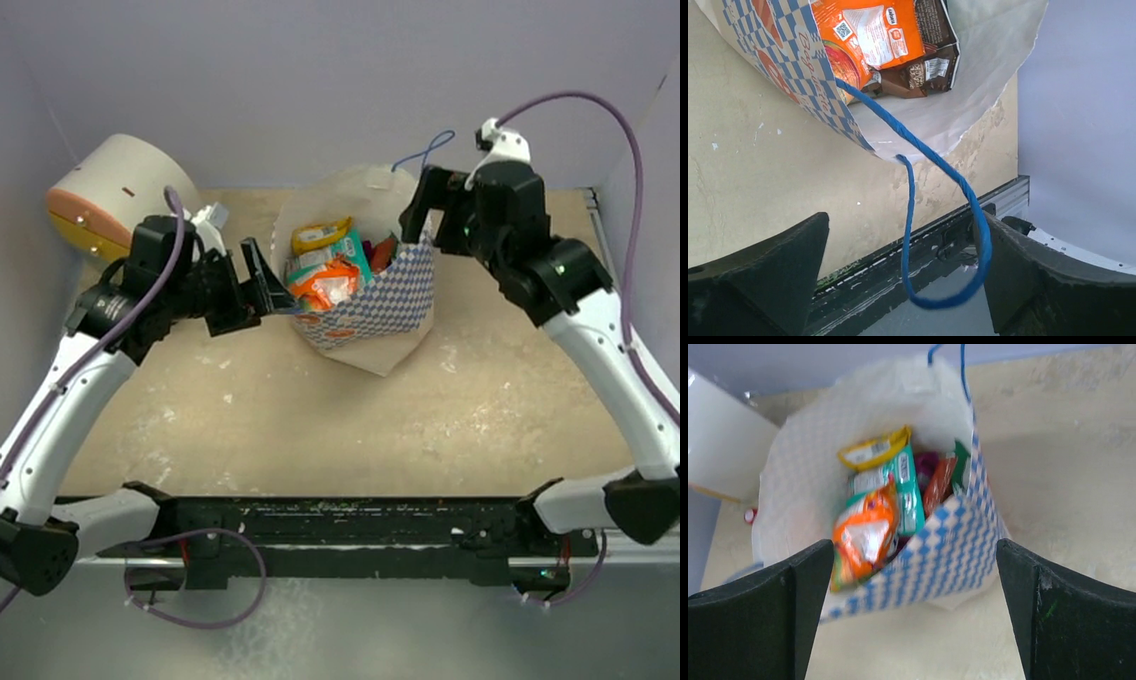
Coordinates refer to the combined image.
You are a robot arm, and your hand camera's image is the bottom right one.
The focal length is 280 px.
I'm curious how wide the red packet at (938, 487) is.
Probably around 3.0 centimeters.

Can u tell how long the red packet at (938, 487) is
I'd put the red packet at (938, 487) at 9.3 centimeters.

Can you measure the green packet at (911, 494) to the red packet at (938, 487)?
About 4.1 centimeters.

